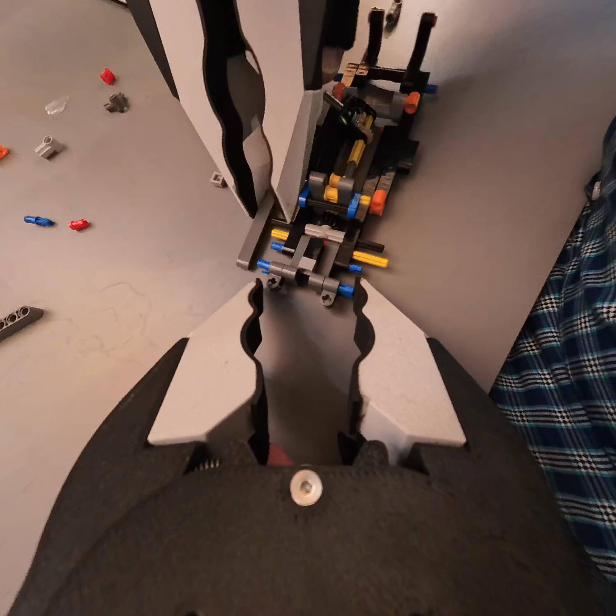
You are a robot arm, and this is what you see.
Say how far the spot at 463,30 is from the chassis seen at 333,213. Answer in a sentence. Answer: Going straight from the spot at 463,30 to the chassis seen at 333,213 covers 7.2 in.
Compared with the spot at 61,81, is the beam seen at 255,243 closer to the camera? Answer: yes
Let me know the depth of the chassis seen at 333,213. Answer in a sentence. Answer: Relative to the camera, the chassis seen at 333,213 sits at a depth of 6.0 in.
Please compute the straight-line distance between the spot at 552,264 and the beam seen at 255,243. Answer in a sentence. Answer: The segment joining the spot at 552,264 and the beam seen at 255,243 has a length of 6.8 in.
